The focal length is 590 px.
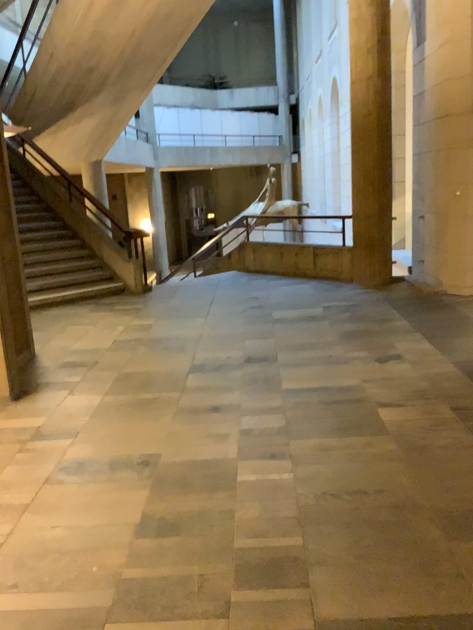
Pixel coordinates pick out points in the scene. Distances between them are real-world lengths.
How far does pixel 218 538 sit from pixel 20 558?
2.79ft

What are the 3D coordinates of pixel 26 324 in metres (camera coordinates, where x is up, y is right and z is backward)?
(-0.08, -1.68, -4.69)

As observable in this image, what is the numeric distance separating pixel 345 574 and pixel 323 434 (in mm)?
1252

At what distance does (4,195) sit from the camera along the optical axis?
14.3 feet

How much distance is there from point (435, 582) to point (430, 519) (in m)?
0.41

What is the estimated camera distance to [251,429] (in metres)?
3.67

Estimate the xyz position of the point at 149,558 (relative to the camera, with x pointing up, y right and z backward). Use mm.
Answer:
(-1015, -361, -2486)

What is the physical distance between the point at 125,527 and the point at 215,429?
109 centimetres

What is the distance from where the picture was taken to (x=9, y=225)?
4.44m

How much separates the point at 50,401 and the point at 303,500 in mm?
2250

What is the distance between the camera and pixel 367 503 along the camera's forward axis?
2.79 metres

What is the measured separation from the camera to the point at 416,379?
4286 mm

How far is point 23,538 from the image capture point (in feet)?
8.82

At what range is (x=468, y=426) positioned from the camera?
3.52 m

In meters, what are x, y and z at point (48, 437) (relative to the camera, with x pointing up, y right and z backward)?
(-0.77, -1.19, -3.73)

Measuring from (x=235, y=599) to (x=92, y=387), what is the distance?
2612mm

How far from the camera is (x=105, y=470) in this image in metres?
3.26

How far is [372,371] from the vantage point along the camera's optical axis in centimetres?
450
